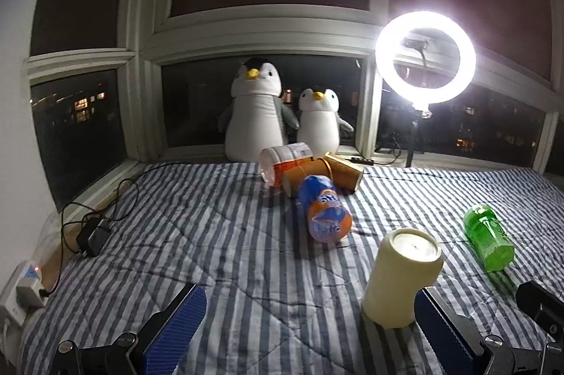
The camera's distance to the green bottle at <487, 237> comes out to 33.6 cm.
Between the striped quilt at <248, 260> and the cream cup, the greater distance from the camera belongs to the striped quilt.
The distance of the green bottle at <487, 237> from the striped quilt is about 37.2 cm.
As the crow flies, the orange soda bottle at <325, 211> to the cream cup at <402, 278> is 16.6 cm.
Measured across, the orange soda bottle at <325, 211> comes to 5.8 cm.
